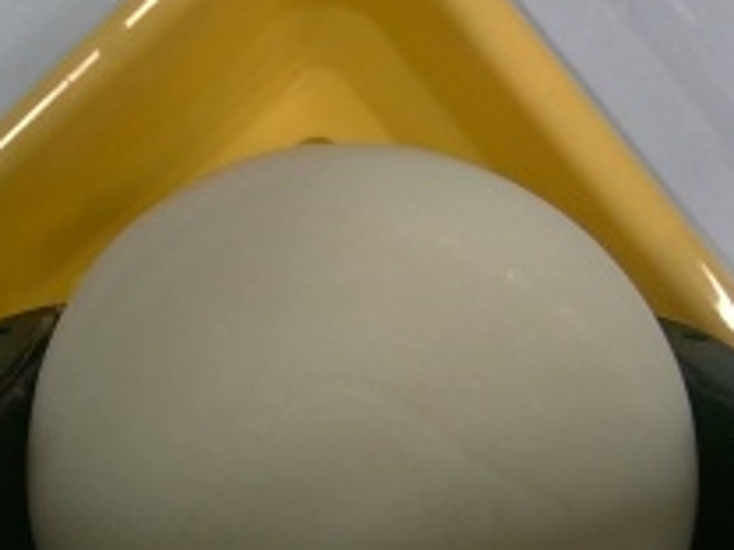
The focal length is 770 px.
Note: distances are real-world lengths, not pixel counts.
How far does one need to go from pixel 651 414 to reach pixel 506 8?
52 mm

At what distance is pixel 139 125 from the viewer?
10.9 centimetres

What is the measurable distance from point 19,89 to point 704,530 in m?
0.123

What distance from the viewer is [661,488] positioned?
0.077m

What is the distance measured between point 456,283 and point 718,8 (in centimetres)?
9.1

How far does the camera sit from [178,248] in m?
0.073

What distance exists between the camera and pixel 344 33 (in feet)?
0.381

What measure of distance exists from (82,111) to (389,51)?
0.045 metres

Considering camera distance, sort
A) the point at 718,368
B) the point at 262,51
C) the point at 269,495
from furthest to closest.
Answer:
the point at 262,51 → the point at 718,368 → the point at 269,495

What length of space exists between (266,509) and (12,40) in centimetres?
10.4

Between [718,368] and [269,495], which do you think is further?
[718,368]

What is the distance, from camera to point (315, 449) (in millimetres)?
67

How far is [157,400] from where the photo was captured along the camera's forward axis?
6.8 centimetres

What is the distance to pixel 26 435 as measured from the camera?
7.5 centimetres

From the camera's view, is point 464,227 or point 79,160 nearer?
point 464,227

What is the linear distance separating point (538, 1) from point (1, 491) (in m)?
0.111

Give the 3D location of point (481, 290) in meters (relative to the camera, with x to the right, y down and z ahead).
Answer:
(0.010, 0.002, 0.071)

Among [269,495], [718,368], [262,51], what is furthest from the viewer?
[262,51]

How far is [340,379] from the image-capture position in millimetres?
67

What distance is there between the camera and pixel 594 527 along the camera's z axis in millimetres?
73

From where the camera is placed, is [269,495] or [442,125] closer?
[269,495]

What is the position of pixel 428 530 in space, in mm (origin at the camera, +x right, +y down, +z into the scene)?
(5, 23, 68)

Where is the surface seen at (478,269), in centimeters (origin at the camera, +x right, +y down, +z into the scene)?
(1.0, 0.0, 7.1)
